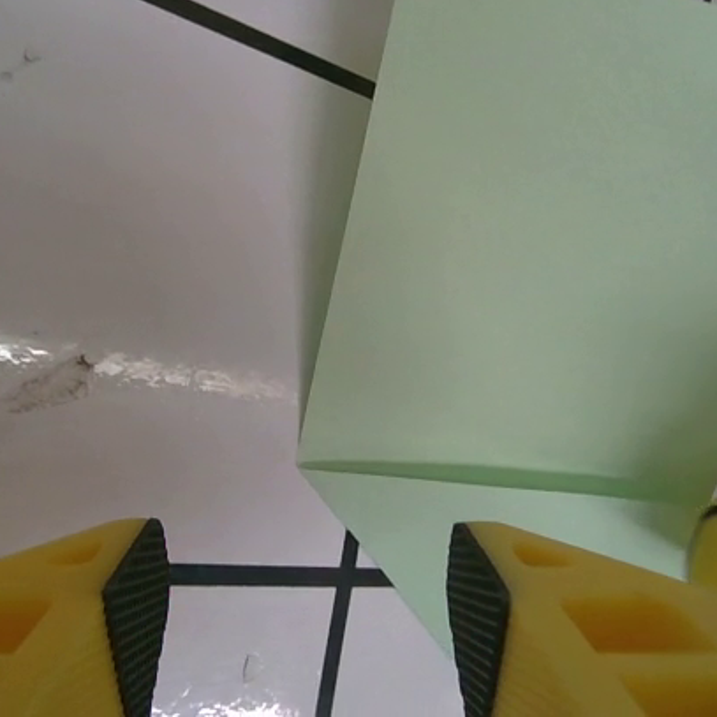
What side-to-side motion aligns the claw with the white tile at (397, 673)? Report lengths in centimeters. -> right by 2.0 cm
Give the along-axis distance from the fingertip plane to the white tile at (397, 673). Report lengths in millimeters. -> ~29 mm
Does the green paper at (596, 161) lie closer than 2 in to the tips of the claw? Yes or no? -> no
